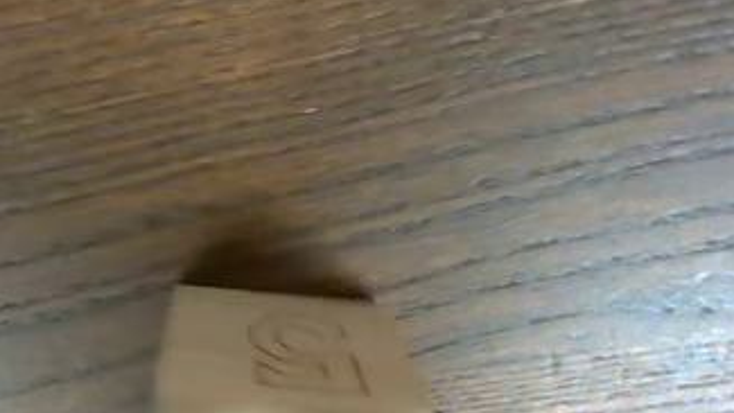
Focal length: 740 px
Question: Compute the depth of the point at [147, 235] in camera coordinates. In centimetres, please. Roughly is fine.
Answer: It's about 10 cm away.

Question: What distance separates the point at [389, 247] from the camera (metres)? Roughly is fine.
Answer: I'd estimate 0.11 m.

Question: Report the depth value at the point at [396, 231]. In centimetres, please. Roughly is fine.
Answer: Around 11 cm.

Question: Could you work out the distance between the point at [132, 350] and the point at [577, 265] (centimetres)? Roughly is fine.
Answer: Estimated: 7 cm.

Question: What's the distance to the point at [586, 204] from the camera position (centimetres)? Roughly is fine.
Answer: It's roughly 11 cm from the lens.

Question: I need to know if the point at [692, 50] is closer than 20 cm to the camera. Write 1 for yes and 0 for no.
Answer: 1

